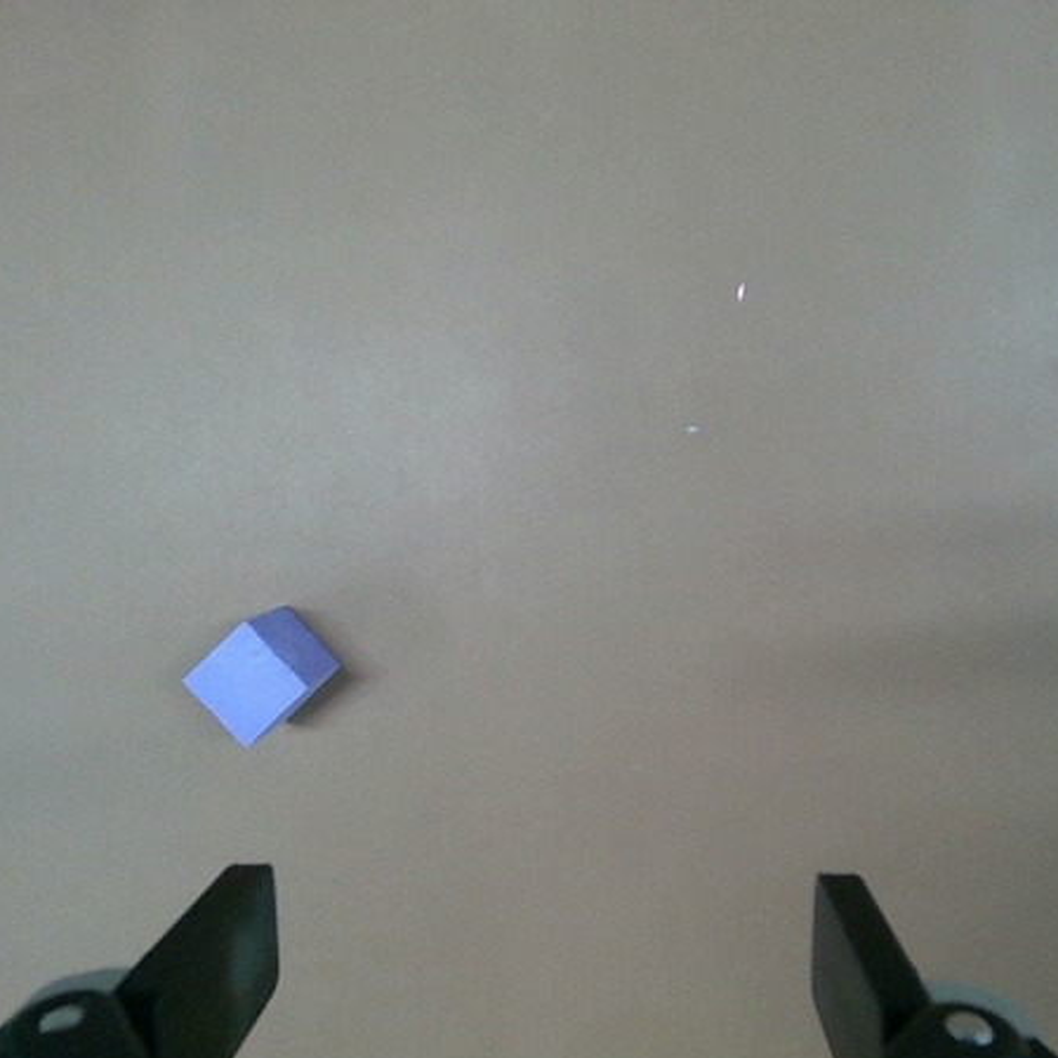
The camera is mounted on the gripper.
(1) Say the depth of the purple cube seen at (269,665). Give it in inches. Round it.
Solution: Approx. 22 in
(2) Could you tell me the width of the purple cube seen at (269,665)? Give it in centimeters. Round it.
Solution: Approx. 8 cm
